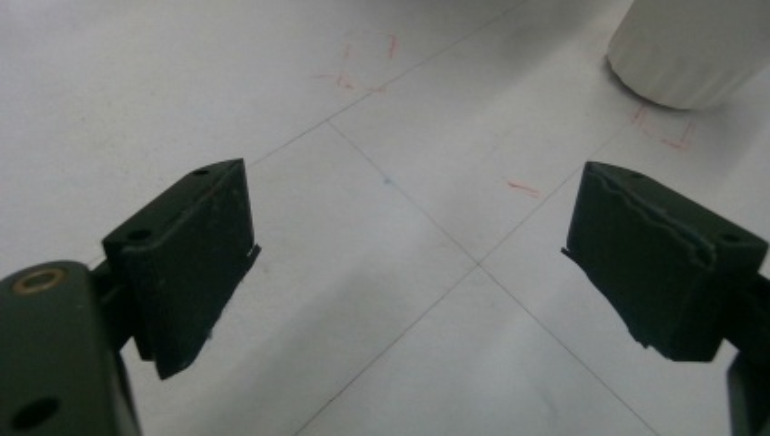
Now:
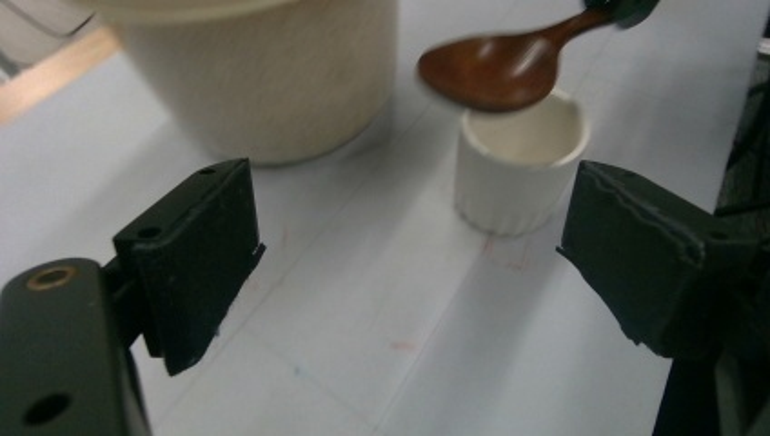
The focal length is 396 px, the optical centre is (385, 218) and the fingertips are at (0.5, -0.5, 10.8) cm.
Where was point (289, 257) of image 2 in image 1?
[393, 69]
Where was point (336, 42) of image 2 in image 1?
out of view
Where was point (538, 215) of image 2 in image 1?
[730, 82]
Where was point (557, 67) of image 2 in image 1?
out of view
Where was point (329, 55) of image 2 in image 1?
out of view
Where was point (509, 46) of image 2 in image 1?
out of view
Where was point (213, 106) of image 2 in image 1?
out of view
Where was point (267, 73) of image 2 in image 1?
out of view
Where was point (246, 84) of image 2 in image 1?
out of view
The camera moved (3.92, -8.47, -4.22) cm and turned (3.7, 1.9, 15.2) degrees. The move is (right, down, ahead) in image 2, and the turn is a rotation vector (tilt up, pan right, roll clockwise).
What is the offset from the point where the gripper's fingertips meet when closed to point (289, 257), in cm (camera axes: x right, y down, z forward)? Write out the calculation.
Same point in image 1: (393, 69)
Lens distortion: small
Corrected for the turn = (393, 69) rotated by (-3.7, -1.9, -15.2) degrees = (345, 102)
Shift in y = 102 − 257 = -155 px
Pixels from centre = 102 − 218 = -116 px
Depth = (focal length × move down − pixels from centre × move ahead) / shift = (396 × (-8.47) − (-116) × (-4.22)) / (-155) = (-3354.12 − 489.52) / (-155) = -3843.64 / (-155) = 24.8 cm
Right of the camera = (x − centre x) × depth / focal length = (289 − 385) × 24.8 / 396 = -6.0 cm
Down from the camera = (y − centre y) × depth / focal length = (257 − 218) × 24.8 / 396 = 2.4 cm
Offset = (right, down, depth) − fingertips = (-6.0, 2.4, 24.8) − (0.5, -0.5, 10.8) = (-6.5, 2.9, 14.0) cm
Would closing now pinch that exact spot? no
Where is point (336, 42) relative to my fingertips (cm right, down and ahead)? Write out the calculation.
Same point in image 1: out of view, so can't triangulate
Depth by eye ≈ 20.6 cm
Right of the camera = (x − centre x) × depth / focal length = (336 − 385) × 20.6 / 396 = -2.5 cm
Down from the camera = (y − centre y) × depth / focal length = (42 − 218) × 20.6 / 396 = -9.2 cm
Offset = (right, down, depth) − fingertips = (-2.5, -9.2, 20.6) − (0.5, -0.5, 10.8) = (-3.0, -8.7, 9.8) cm
Would closing now pinch that exact spot? no
